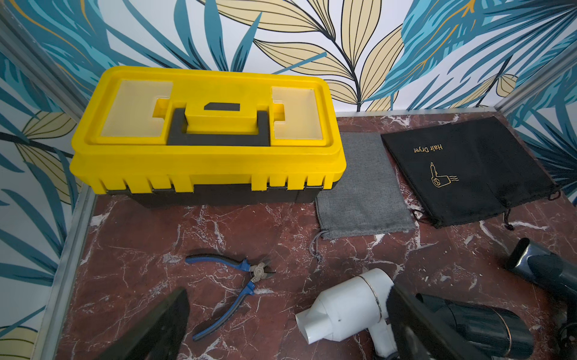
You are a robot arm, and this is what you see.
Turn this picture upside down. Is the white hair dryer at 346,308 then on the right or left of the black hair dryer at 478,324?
right

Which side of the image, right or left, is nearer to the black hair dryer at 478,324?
right

